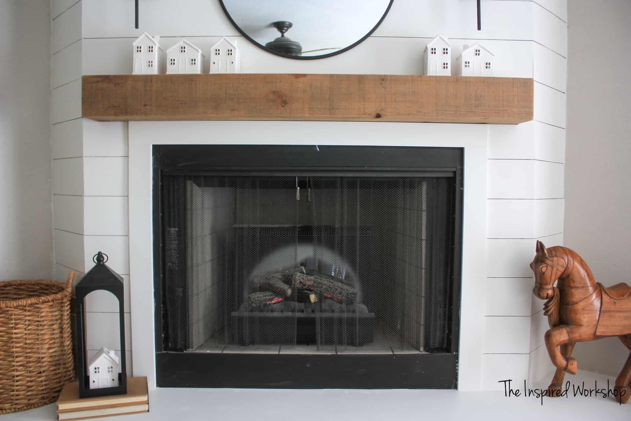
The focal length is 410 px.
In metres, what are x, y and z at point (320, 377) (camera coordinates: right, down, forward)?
(0.02, 0.62, 1.53)

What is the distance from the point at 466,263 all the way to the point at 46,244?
1.68 m

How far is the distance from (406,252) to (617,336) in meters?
0.81

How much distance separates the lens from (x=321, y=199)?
154 cm

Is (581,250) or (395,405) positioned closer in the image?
(395,405)

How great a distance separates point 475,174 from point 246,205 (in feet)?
2.77

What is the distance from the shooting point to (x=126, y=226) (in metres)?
1.50

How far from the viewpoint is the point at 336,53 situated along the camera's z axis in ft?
4.80

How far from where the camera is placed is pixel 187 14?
1.47 metres

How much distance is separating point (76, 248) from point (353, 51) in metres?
1.26

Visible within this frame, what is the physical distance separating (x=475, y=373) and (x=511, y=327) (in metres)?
0.21

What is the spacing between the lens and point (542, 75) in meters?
1.53

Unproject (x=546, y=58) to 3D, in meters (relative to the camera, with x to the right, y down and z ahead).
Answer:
(0.86, -0.57, 1.54)

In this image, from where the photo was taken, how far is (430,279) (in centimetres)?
155

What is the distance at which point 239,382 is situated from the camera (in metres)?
1.53

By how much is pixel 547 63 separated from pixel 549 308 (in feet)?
2.94

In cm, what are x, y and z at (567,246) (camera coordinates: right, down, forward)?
(104, 15, 171)

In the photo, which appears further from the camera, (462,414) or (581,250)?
(581,250)

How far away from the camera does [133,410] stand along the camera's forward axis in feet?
4.42

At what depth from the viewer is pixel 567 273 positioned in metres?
1.39
